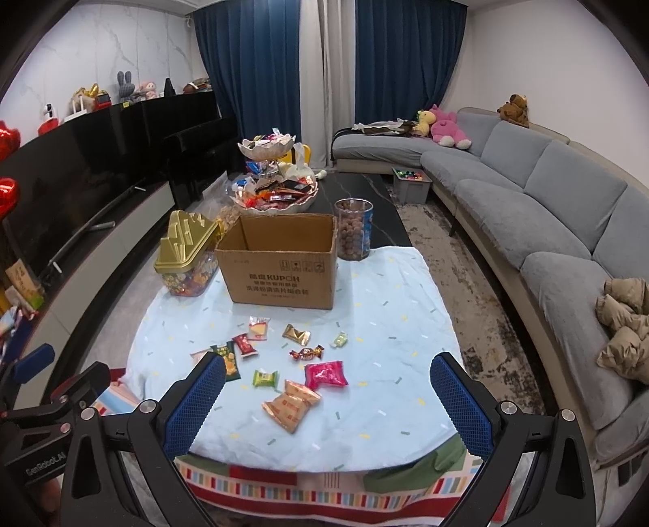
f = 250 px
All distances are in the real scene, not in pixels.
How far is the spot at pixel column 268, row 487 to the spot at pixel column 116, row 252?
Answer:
145.9 cm
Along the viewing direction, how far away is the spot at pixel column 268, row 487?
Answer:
35.3 cm
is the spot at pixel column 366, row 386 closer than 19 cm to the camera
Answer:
no
